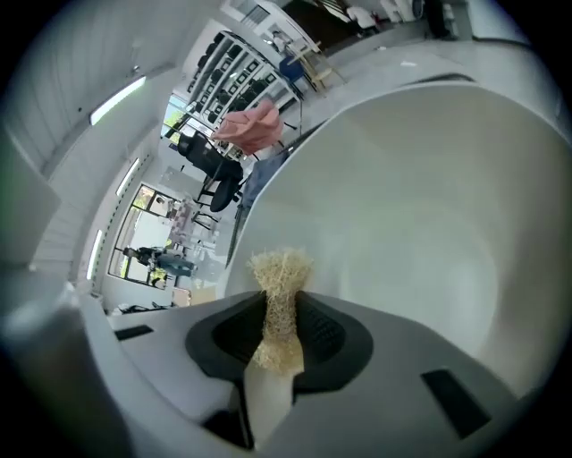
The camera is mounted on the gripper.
What is the distance between the camera and pixel (x=324, y=116) (m)? -> 1.40
Compute the depth of pixel (x=203, y=141) in camera coordinates. [m] -> 1.16
Of pixel (x=225, y=195) and pixel (x=244, y=119), is the latter farther from the camera? -> yes
